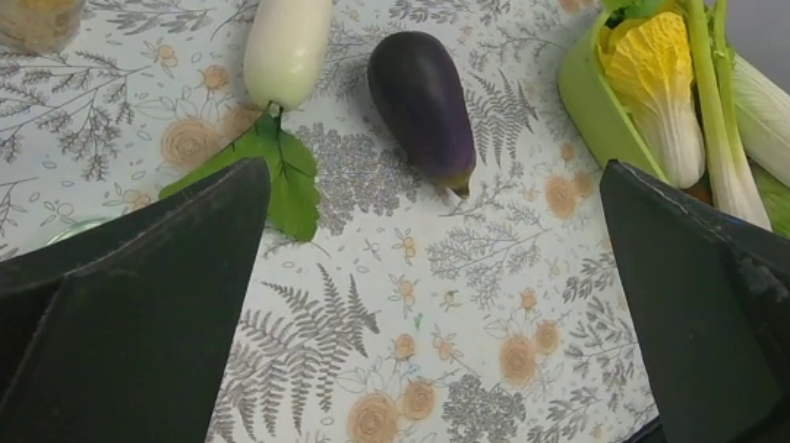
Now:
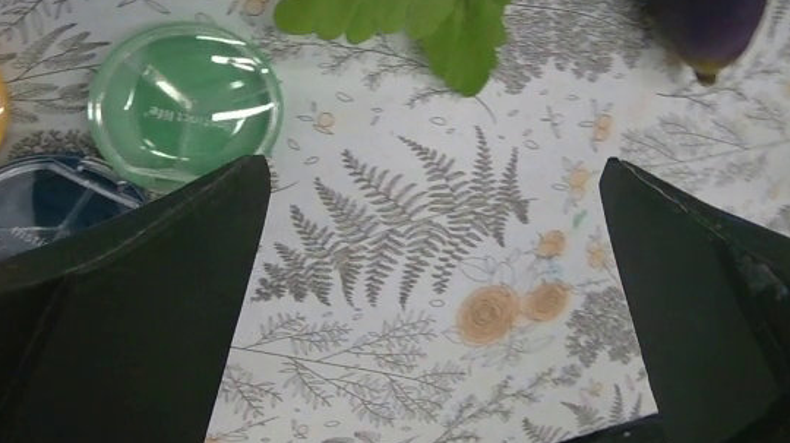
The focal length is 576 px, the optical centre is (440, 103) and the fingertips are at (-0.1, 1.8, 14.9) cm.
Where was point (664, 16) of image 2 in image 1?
[421, 161]
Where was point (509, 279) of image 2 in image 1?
[381, 385]
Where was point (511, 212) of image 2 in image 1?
[364, 326]
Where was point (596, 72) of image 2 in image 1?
[390, 209]
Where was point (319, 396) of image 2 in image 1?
out of view
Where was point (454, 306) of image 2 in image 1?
[342, 421]
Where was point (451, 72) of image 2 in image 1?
[287, 224]
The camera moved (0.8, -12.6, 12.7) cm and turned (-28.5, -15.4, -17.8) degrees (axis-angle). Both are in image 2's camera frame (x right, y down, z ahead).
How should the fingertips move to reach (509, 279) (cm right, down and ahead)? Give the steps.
Match in image 1: (381, 385)
Lens distortion: small
With the camera's turn undone = (381, 385) rotated by (28.5, 15.4, 17.8) degrees = (503, 76)
Disparity in y = 76 − 279 = -203 px
Pixels from centre = 76 − 103 = -27 px
Depth = (focal length × move down − pixels from centre × move ahead) / disparity = (576 × (-12.6) − (-27) × 12.7) / (-203) = (-7257.6 − (-342.9)) / (-203) = -6914.7 / (-203) = 34.1 cm
Right of the camera = (x − centre x) × depth / focal length = (509 − 440) × 34.1 / 576 = 4.1 cm
Down from the camera = (y − centre y) × depth / focal length = (279 − 103) × 34.1 / 576 = 10.4 cm
Offset = (right, down, depth) − fingertips = (4.1, 10.4, 34.1) − (-0.1, 1.8, 14.9) = (4.2, 8.6, 19.2) cm
If I closed now, would that point be between the fingertips? no
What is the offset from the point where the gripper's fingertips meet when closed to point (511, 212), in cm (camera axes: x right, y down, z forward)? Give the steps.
Match in image 1: (364, 326)
Lens distortion: small
With the camera's turn undone = (364, 326) rotated by (28.5, 15.4, 17.8) degrees = (503, 23)
Disparity in y = 23 − 212 = -189 px
Pixels from centre = 23 − 103 = -80 px
Depth = (focal length × move down − pixels from centre × move ahead) / disparity = (576 × (-12.6) − (-80) × 12.7) / (-189) = (-7257.6 − (-1016)) / (-189) = -6241.6 / (-189) = 33.0 cm
Right of the camera = (x − centre x) × depth / focal length = (511 − 440) × 33.0 / 576 = 4.1 cm
Down from the camera = (y − centre y) × depth / focal length = (212 − 103) × 33.0 / 576 = 6.2 cm
Offset = (right, down, depth) − fingertips = (4.1, 6.2, 33.0) − (-0.1, 1.8, 14.9) = (4.2, 4.4, 18.1) cm
If I closed now, would that point be between the fingertips? no
